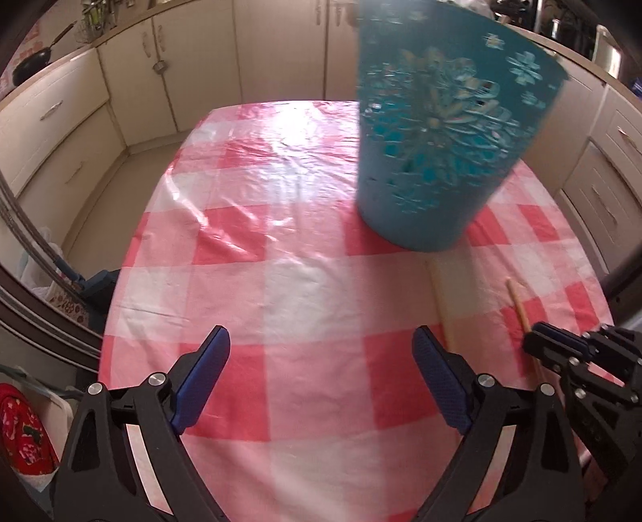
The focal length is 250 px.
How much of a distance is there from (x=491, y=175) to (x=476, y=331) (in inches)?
3.94

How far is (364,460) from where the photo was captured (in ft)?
0.313

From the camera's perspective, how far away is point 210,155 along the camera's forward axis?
23.1cm

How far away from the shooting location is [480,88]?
0.216ft

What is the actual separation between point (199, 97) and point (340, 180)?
3.556ft

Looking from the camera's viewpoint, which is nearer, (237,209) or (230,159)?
(237,209)

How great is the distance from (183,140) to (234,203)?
1202 mm

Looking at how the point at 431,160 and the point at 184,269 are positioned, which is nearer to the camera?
the point at 431,160

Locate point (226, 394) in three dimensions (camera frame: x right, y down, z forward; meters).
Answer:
(-0.050, 0.072, 0.113)

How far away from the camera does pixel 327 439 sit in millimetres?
103

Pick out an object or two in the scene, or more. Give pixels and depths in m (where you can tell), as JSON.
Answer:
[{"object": "red patterned bag", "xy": [24, 442]}, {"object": "basket", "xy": [433, 161], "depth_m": 0.108}]

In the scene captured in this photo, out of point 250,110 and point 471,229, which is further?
point 250,110

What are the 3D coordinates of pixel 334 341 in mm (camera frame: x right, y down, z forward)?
(9, 46, 135)

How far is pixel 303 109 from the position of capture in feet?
0.983

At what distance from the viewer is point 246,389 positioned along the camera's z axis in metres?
0.116

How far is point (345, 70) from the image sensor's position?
31.85 inches

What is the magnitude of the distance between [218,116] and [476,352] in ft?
1.295

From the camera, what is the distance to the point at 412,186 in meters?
0.129
